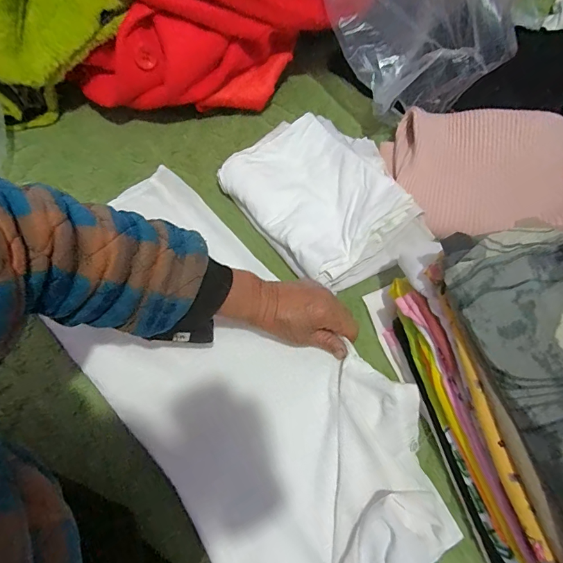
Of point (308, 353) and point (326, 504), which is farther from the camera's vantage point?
point (308, 353)

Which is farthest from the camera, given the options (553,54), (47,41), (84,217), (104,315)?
(553,54)

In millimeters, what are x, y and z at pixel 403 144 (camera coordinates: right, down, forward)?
(171, -192, 556)

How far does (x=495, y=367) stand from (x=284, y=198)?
12.91 inches

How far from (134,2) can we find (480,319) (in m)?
0.541

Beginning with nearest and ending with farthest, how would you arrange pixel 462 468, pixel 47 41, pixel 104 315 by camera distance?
1. pixel 104 315
2. pixel 462 468
3. pixel 47 41

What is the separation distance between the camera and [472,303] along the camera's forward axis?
1.044 feet

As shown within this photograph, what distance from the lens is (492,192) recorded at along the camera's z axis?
52.1 centimetres

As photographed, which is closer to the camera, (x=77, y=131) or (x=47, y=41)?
(x=47, y=41)

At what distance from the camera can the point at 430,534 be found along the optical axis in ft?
1.185

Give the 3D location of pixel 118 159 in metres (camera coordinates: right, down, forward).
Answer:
(-0.240, -0.180, 0.587)

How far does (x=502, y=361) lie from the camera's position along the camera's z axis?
0.988ft

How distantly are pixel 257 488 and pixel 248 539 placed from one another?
1.75 inches

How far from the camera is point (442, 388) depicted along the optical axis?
38.1 cm

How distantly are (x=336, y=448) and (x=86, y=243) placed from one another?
0.300 m

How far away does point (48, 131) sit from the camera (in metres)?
0.599

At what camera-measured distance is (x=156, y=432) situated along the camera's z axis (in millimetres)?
417

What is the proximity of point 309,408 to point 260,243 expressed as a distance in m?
0.227

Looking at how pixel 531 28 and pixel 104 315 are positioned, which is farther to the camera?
pixel 531 28

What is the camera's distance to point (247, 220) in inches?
21.40

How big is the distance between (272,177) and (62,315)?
33.2 centimetres

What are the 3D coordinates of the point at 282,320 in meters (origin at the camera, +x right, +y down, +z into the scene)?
(0.001, 0.039, 0.395)

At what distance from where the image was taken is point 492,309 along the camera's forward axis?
1.022ft
